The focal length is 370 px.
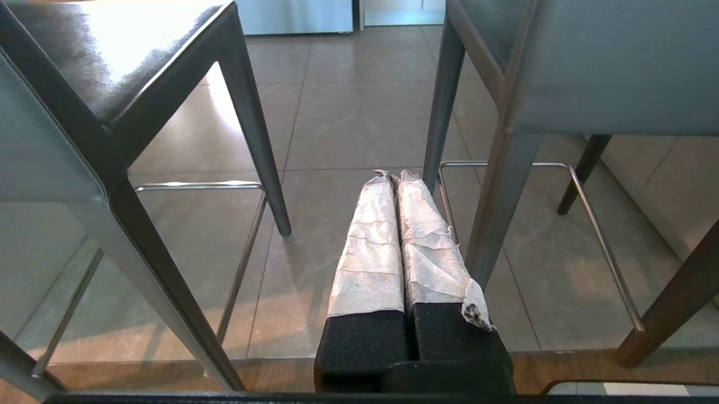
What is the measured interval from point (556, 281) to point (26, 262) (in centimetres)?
119.9

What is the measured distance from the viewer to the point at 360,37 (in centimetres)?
193.1

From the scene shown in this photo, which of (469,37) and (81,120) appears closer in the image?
(81,120)

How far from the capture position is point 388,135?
4.222 feet

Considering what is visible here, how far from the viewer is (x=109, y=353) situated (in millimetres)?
739

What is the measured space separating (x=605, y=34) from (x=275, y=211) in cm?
72.2

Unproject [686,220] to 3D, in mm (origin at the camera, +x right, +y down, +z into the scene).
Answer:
(714, 31, 793)

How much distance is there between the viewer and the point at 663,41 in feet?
0.979

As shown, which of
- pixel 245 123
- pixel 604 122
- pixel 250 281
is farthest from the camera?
pixel 250 281

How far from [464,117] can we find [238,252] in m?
0.938

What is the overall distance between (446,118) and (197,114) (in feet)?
3.454

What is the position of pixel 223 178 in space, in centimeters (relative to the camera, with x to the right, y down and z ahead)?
(-43.2, -8.8, 113.1)

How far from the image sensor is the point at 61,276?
0.873m

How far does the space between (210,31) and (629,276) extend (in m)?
0.996

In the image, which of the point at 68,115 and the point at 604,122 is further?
the point at 604,122

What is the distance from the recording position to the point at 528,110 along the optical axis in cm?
35.2

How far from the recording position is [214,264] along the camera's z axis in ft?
2.952

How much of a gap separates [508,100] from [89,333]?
0.922 m

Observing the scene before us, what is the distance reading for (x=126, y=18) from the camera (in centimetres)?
48.6

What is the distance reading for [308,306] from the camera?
81.5 cm

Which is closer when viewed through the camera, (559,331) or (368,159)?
(559,331)

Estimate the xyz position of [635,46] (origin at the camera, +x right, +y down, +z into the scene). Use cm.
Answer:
(22.9, -13.5, 30.2)

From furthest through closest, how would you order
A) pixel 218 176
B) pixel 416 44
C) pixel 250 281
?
pixel 416 44, pixel 218 176, pixel 250 281
